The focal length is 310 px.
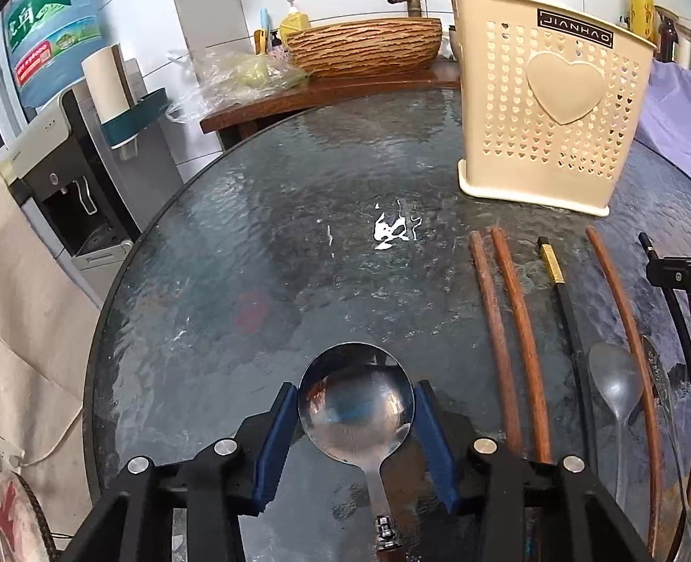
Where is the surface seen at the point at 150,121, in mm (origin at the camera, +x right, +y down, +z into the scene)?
(-435, -367, 523)

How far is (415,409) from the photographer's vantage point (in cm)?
10.6

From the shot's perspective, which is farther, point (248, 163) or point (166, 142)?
point (166, 142)

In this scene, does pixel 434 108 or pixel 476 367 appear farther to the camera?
pixel 434 108

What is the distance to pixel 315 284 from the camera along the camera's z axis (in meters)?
0.180

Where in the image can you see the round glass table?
(258, 251)

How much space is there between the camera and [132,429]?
131mm

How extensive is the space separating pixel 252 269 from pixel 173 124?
74.8 centimetres

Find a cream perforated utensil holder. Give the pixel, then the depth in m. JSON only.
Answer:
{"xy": [549, 105], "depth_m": 0.142}

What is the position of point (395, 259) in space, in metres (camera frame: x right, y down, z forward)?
(0.030, -0.013, 0.183)

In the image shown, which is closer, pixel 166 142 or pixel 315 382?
pixel 315 382

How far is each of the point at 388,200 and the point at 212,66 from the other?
2.187 ft

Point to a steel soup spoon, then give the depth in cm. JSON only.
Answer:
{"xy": [358, 413], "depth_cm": 11.0}

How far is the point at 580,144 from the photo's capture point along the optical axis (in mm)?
153

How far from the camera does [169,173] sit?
737mm

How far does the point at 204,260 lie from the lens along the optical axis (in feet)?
0.716

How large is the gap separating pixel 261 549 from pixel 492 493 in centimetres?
9.8

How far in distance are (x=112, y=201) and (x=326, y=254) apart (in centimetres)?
64.1

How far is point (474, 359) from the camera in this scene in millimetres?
131

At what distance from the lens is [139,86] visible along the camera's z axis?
0.545 m

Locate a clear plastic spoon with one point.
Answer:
(616, 382)
